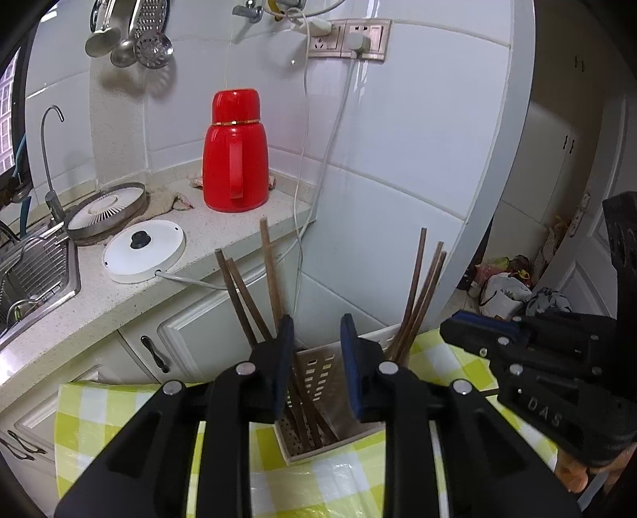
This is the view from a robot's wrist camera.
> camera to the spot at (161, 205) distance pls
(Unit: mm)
430 mm or so.
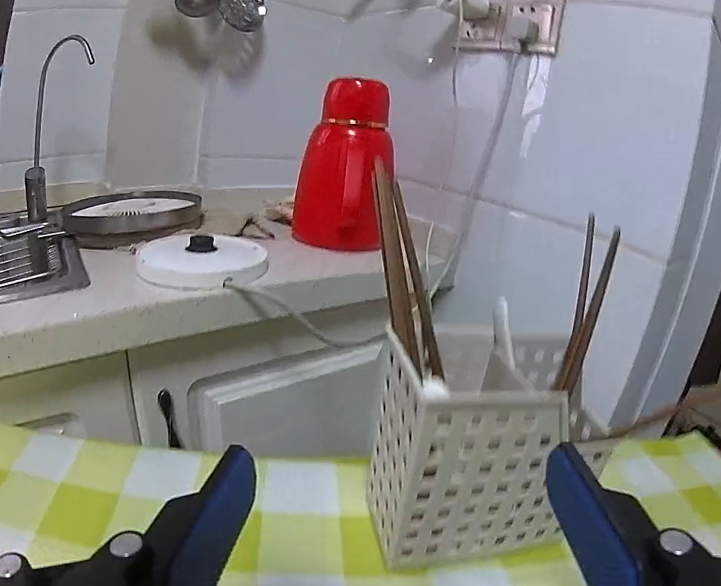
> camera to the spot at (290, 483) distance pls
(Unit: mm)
333 mm or so.
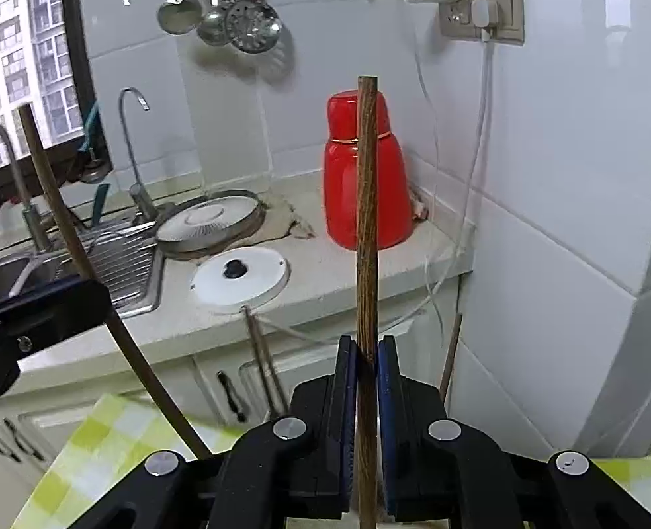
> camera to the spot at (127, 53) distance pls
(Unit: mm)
802 mm or so.
